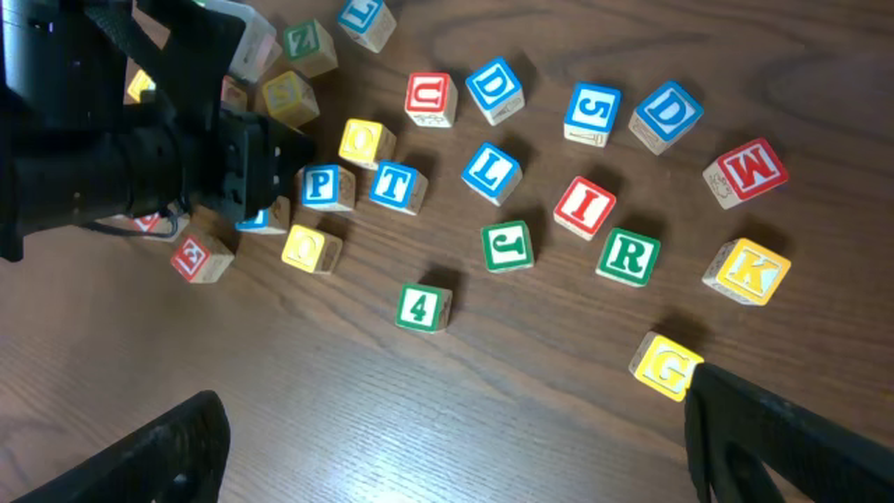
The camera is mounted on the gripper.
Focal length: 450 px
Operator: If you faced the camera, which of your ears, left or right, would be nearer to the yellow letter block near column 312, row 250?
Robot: Right.
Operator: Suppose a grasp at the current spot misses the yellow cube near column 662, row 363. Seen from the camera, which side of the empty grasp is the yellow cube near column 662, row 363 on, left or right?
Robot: Right.
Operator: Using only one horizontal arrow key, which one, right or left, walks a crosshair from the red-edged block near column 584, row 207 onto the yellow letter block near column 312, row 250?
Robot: Left.
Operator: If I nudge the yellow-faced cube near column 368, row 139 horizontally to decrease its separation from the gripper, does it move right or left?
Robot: Right.
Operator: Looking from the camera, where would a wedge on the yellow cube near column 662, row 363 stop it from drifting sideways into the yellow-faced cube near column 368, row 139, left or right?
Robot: Left.
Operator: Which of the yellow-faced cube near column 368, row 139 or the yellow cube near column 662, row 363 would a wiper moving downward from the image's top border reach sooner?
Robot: The yellow-faced cube.
